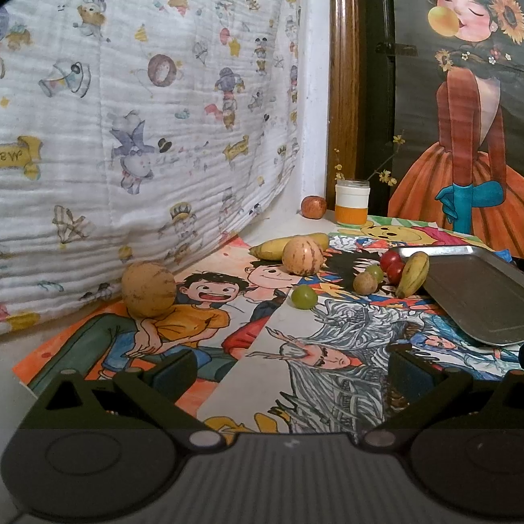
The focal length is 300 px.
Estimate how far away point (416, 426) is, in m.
0.06
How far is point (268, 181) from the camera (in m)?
0.51
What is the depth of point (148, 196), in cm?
24.6
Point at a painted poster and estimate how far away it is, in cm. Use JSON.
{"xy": [472, 164], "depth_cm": 80.9}
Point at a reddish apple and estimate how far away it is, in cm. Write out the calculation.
Position in the image: (313, 206)
Endpoints: (300, 207), (326, 207)
Apparent size = 326 - 300 = 26 px
Physical size: about 6.4 cm
Distance from the camera = focal length * physical size / apparent size = 300 * 6.4 / 26 = 73.8 cm
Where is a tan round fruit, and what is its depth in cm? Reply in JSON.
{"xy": [147, 282], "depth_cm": 23.5}
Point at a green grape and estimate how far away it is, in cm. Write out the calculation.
Position in the image: (304, 297)
Endpoints: (295, 288), (313, 306)
Apparent size = sqrt((313 - 295)^2 + (306 - 288)^2) = 25 px
Physical size: about 2.6 cm
Distance from the camera = focal length * physical size / apparent size = 300 * 2.6 / 25 = 31.2 cm
